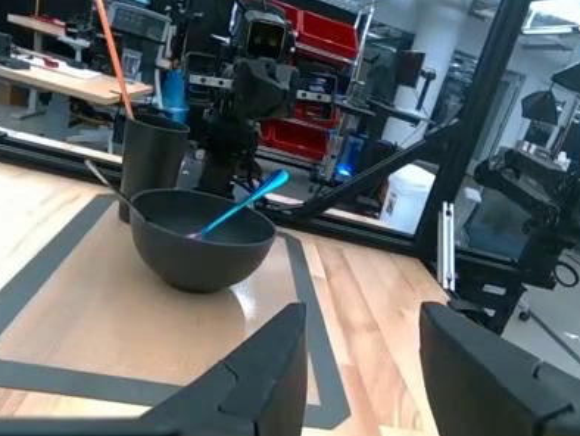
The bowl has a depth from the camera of 44.1 centimeters.
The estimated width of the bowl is 12.6 centimeters.
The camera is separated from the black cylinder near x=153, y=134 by 55.5 centimeters.
